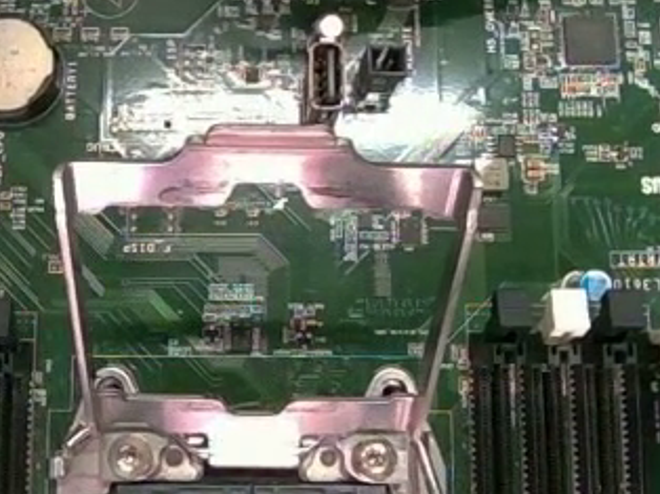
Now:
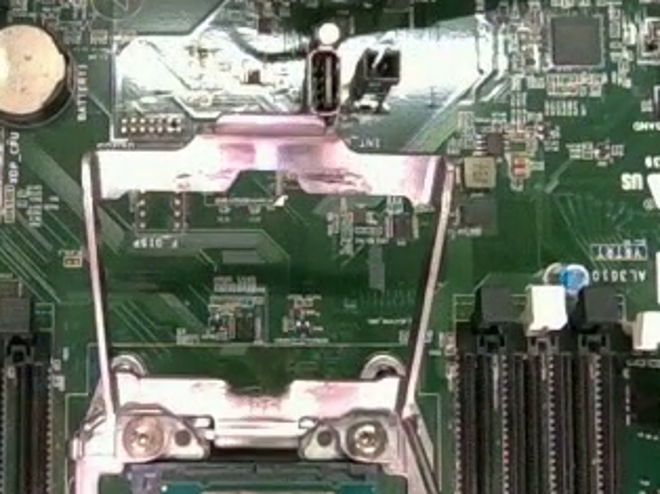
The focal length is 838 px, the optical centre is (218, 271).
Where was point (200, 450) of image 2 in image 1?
[193, 471]
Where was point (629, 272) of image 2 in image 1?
[653, 280]
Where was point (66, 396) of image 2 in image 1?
[48, 411]
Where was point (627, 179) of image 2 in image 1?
[647, 183]
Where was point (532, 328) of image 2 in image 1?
[553, 335]
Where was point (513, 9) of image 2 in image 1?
[523, 7]
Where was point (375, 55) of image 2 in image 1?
[380, 51]
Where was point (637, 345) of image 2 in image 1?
out of view
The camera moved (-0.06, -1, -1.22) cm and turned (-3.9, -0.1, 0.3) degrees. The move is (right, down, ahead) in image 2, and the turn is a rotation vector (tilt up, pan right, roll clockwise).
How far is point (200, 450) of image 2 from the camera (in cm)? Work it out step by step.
Match in image 1: (193, 471)
Lens distortion: small
Corrected for the turn = (193, 471) rotated by (3.9, 0.1, -0.3) degrees = (196, 412)
Disparity in y = 412 - 450 = -38 px
Pixels from centre = 412 - 271 = 141 px
Depth = (focal length * move down - pixels from centre * move ahead) / disparity = (838 * (-1) - 141 * (-1.22)) / (-38) = (-838 - (-172.02)) / (-38) = -665.98 / (-38) = 17.5 cm
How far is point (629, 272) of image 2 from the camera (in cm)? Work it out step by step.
Match in image 1: (653, 280)
Lens distortion: small
Corrected for the turn = (653, 280) rotated by (3.9, 0.1, -0.3) degrees = (655, 221)
Disparity in y = 221 - 272 = -51 px
Pixels from centre = 221 - 271 = -50 px
Depth = (focal length * move down - pixels from centre * move ahead) / disparity = (838 * (-1) - (-50) * (-1.22)) / (-51) = (-838 - 61) / (-51) = -899 / (-51) = 17.6 cm
